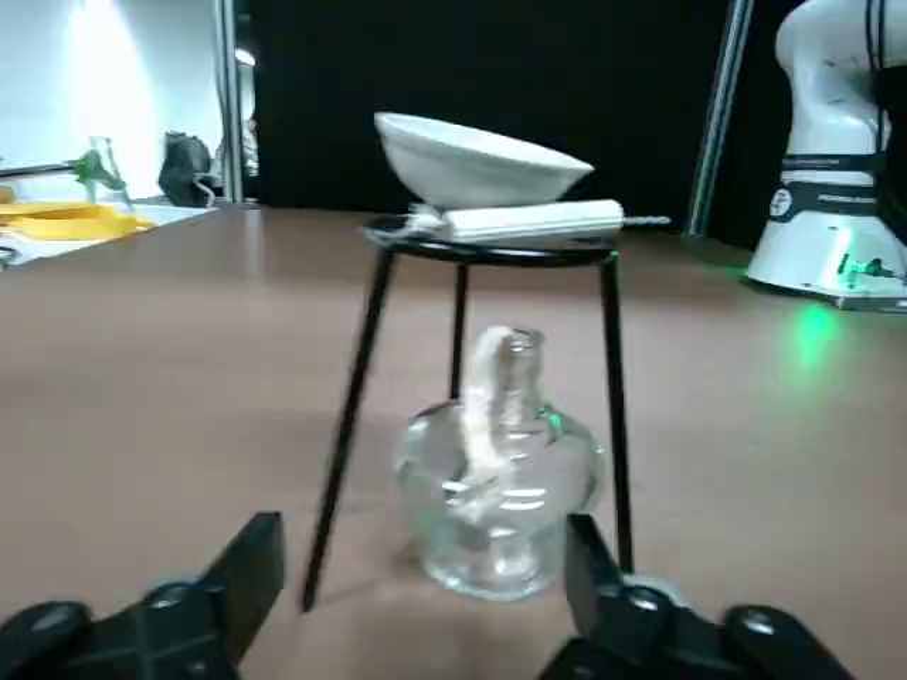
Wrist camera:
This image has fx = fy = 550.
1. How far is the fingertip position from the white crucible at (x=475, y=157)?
About 0.104 meters
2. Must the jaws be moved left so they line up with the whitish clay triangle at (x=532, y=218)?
No
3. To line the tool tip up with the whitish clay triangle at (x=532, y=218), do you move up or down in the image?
Up
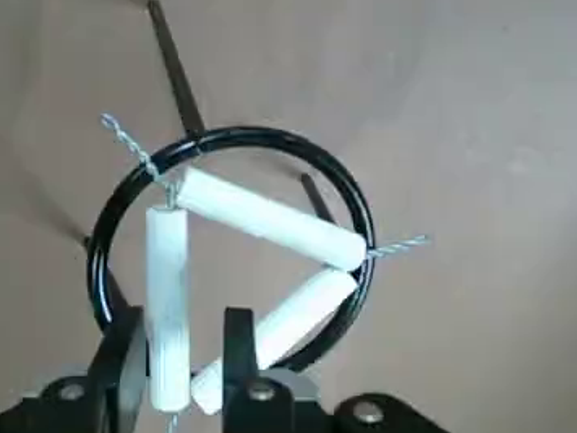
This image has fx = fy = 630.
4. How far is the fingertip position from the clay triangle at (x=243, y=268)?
About 0.165 meters
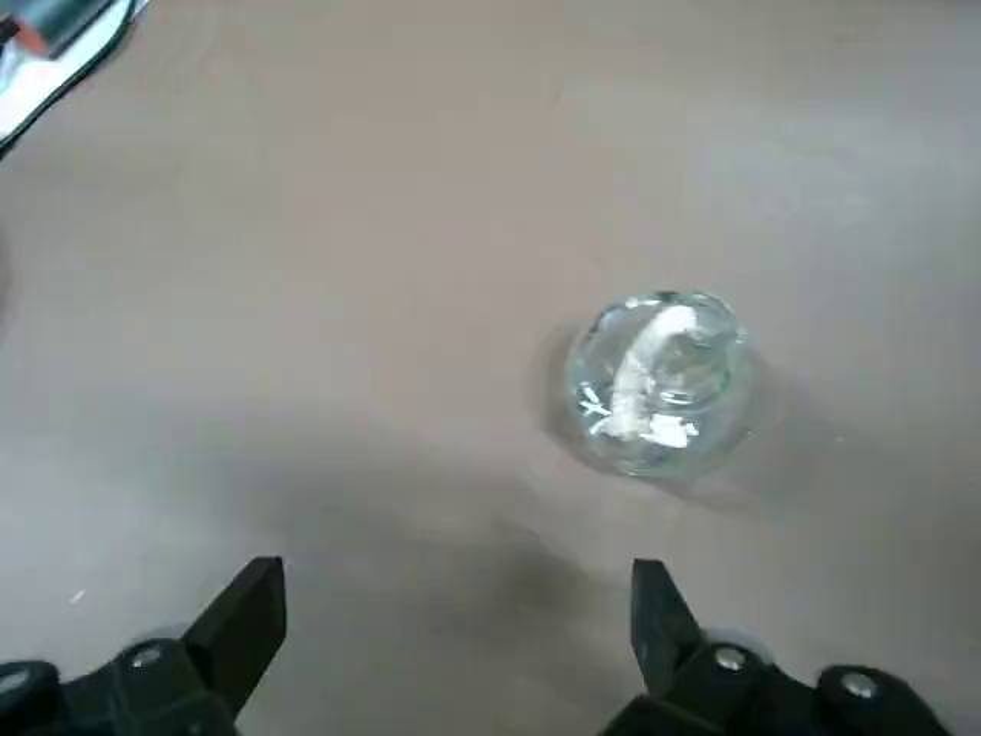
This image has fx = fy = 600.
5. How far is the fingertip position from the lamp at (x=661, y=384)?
About 0.101 meters
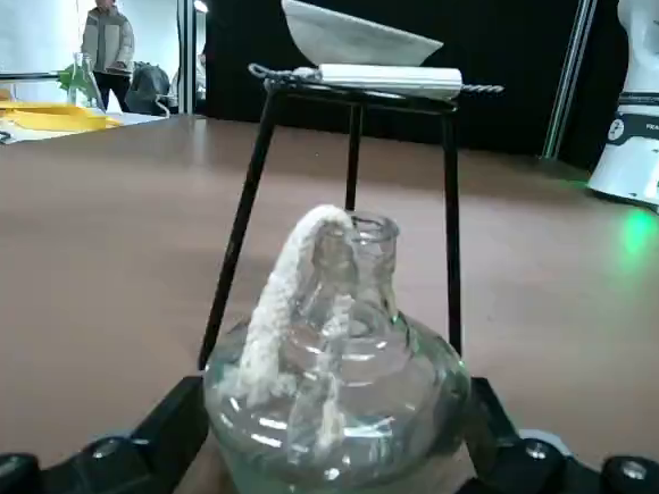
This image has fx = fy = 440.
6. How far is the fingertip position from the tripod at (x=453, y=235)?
About 0.078 meters
